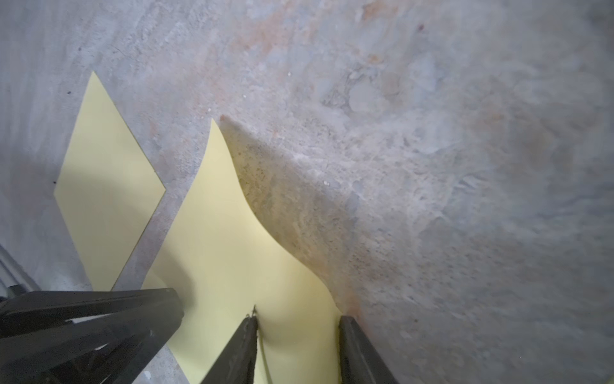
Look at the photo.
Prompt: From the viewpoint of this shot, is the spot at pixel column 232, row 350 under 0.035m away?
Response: no

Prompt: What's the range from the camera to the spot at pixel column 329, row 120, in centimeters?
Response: The spot at pixel column 329, row 120 appears at a camera distance of 10.0cm.

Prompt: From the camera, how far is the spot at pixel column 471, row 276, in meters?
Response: The z-distance from the camera to the spot at pixel column 471, row 276 is 0.077m.

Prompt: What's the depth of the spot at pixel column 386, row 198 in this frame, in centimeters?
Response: The depth of the spot at pixel column 386, row 198 is 9.0cm.

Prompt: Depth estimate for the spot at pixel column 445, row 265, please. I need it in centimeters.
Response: Measured from the camera, the spot at pixel column 445, row 265 is 8.1cm away.

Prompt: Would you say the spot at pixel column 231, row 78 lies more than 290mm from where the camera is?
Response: no

